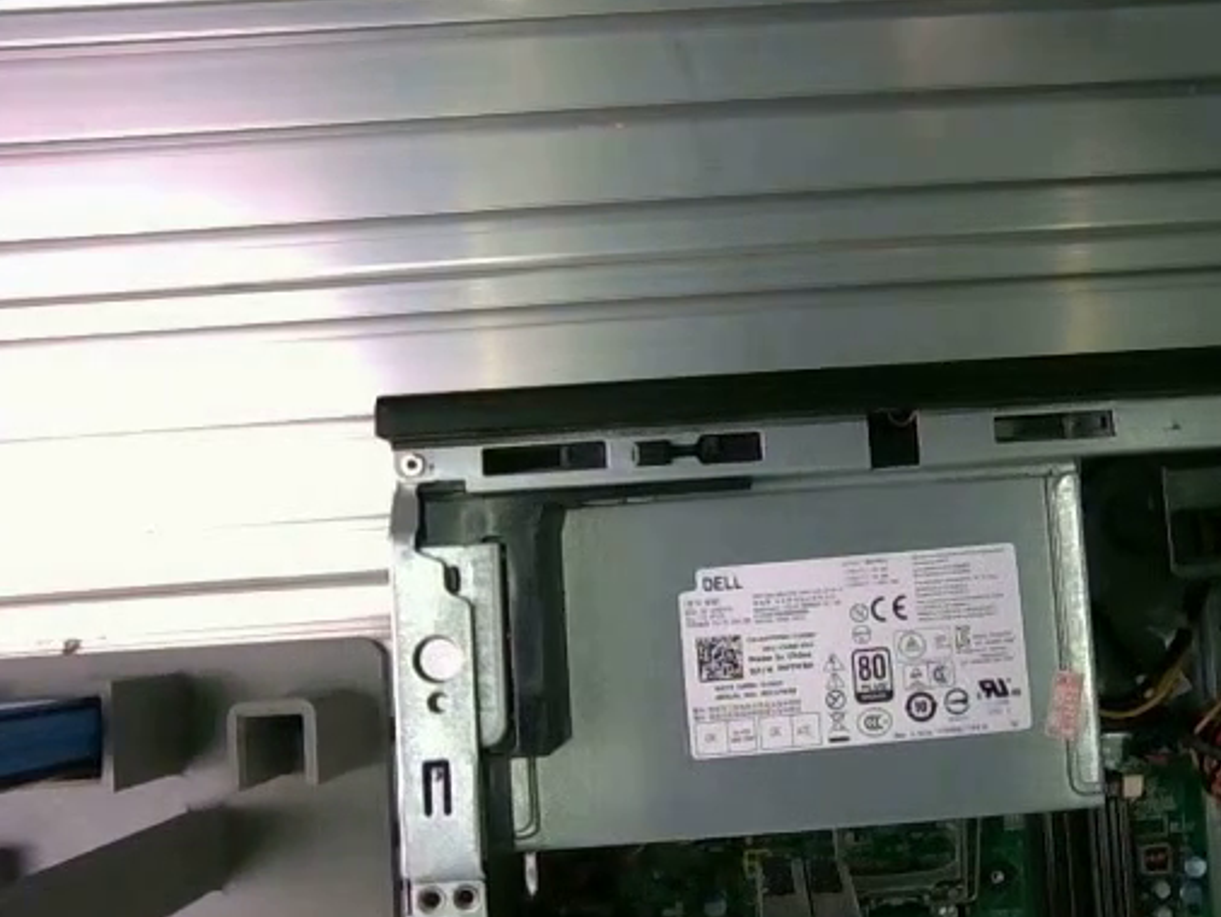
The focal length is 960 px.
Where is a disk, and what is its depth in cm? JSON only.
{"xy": [20, 744], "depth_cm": 28.7}
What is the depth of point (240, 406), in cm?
37.2
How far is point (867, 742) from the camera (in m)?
0.215
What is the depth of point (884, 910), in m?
0.347
